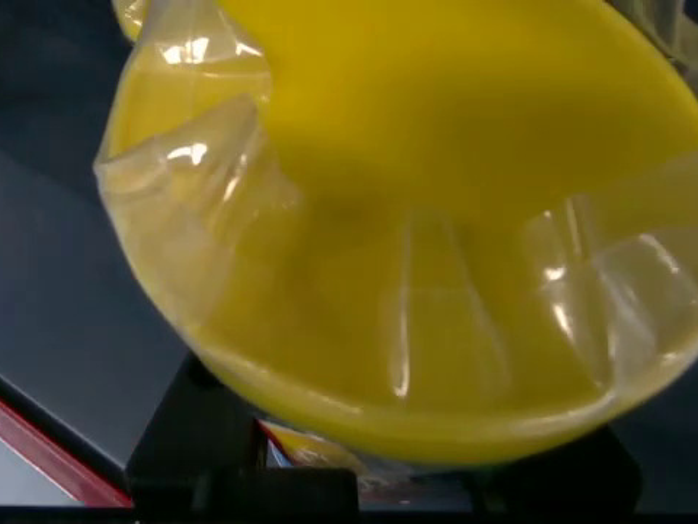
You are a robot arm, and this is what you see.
Q: Depth-wise, how much farther is point (101, 109) than point (53, 383)? Roughly is fine. Don't use digits.
A: fifteen centimetres
Q: Camera-to-point (51, 268) range? Roughly is fine. Don't use digits.
A: thirty-three centimetres
Q: Which one is more distant from the lens: point (108, 418) or point (61, 117)?
A: point (61, 117)
